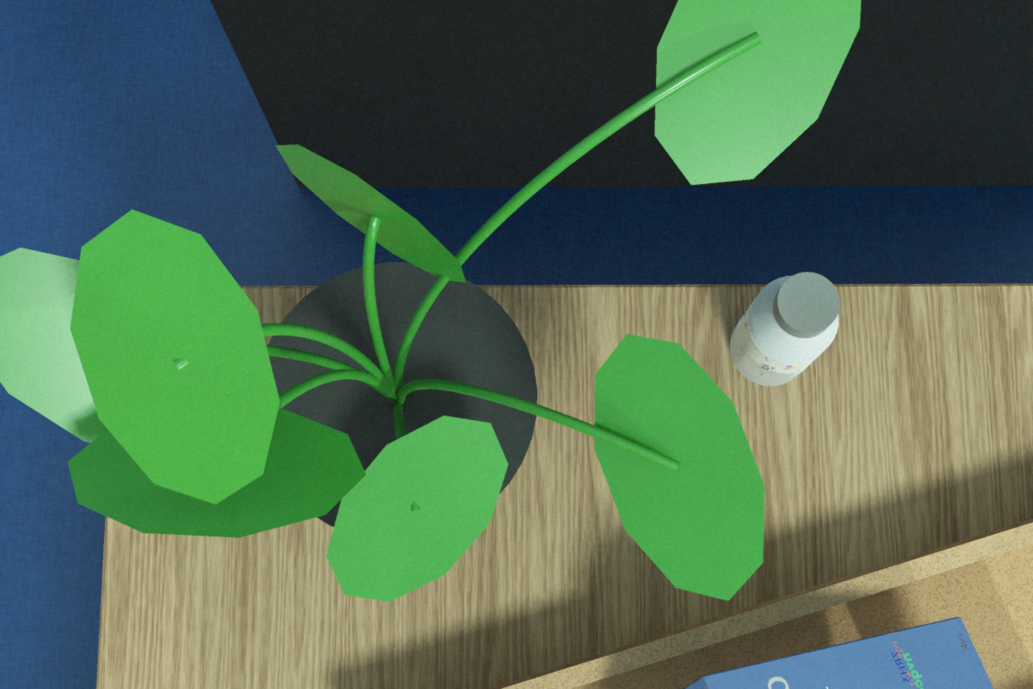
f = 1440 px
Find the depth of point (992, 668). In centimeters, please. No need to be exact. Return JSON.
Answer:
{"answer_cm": 76}
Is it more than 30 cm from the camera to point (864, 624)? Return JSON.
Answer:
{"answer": true}
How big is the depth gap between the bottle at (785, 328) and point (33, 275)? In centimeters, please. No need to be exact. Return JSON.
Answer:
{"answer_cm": 20}
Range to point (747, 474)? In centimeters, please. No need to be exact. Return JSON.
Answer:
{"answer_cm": 49}
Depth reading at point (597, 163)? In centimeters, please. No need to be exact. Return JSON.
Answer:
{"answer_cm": 148}
